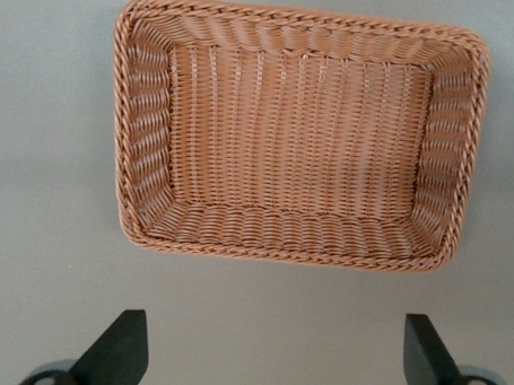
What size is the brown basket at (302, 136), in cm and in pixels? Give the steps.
True span ≈ 34.1 cm
Edge pixels: (117, 119), (474, 154)
Apparent span = sqrt((474 - 117)^2 + (154 - 119)^2) = 359 px
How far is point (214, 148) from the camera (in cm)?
47.5
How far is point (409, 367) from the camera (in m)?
0.143
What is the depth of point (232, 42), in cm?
43.7
